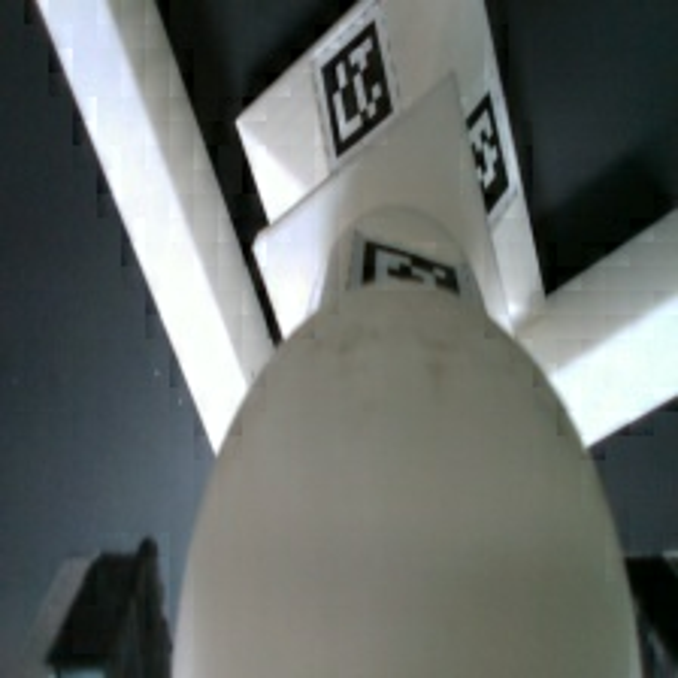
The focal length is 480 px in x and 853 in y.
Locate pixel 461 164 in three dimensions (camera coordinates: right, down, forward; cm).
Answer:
(2.8, -2.2, 11.3)

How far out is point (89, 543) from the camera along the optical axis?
23.6cm

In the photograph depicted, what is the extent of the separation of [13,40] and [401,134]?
15.5 centimetres

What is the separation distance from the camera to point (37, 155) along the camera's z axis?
188 mm

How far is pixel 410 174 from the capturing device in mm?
114

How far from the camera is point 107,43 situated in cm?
14.5

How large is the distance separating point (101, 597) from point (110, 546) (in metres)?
0.183

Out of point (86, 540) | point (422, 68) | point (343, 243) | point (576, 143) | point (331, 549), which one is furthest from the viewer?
point (86, 540)

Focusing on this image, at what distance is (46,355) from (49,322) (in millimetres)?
10

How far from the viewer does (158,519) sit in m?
0.228

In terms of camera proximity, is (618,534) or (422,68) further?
(618,534)

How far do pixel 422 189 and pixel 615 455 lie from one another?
5.28 inches

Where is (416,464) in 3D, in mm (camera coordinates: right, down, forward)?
(8, 8, 55)

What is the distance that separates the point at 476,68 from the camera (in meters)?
0.153

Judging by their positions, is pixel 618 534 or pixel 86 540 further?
pixel 86 540

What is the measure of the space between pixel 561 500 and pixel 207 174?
0.478 feet

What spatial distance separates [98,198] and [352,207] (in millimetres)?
124

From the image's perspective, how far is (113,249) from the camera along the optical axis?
195 millimetres

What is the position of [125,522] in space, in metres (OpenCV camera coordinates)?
(-0.105, 0.051, 0.231)

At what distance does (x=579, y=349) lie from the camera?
157mm

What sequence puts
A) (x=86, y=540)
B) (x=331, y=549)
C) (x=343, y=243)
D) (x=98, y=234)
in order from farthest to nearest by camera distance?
(x=86, y=540), (x=98, y=234), (x=343, y=243), (x=331, y=549)

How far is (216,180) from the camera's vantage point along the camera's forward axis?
180mm

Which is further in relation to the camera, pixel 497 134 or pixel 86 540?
pixel 86 540
